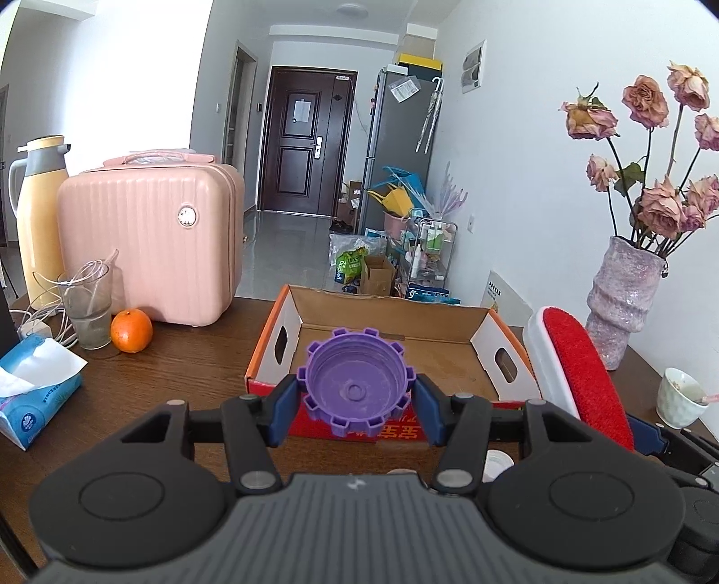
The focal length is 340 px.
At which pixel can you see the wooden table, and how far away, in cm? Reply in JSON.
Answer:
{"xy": [189, 364], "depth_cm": 39.6}

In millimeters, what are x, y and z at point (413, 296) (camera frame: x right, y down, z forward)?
(331, -17, 1976)

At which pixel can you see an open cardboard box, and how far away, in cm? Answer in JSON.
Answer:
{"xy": [454, 355], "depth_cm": 50.8}

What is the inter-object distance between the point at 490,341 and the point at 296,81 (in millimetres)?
4616

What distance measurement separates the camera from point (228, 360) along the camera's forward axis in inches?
16.51

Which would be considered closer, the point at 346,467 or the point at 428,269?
the point at 346,467

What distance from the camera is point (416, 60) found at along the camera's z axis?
2.484 metres

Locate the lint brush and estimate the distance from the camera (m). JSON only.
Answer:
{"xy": [580, 378], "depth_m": 0.162}

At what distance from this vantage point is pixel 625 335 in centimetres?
47.9

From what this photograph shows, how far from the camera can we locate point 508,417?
0.095 m

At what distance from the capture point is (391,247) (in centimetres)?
259.1

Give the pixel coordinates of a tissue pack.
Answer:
(34, 387)

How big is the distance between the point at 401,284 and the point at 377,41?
3.404 m

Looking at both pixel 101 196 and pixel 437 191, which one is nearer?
pixel 101 196

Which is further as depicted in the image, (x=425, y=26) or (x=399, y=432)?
(x=425, y=26)

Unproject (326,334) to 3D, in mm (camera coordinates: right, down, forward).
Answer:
(-48, 54, 513)

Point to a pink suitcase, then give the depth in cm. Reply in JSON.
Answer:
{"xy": [148, 238], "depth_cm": 39.0}

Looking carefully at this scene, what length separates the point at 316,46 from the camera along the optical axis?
11.634ft

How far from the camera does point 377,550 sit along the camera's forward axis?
0.134ft

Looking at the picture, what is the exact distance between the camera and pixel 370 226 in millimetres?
3015

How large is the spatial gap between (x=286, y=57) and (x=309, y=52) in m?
0.323

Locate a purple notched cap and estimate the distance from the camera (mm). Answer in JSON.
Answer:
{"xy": [355, 380], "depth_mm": 153}

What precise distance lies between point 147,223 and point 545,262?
1196mm
